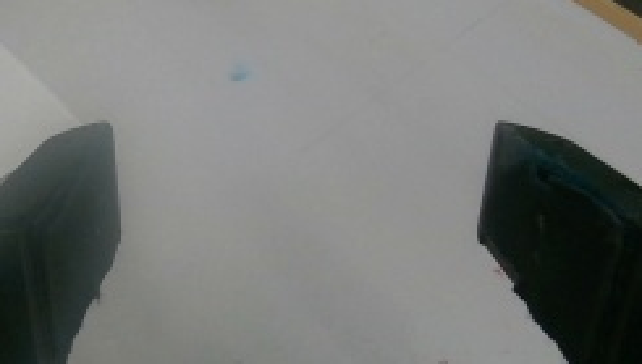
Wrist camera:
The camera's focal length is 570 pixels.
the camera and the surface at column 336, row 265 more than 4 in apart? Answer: yes
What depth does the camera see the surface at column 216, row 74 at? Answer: Approximately 0.240 m.
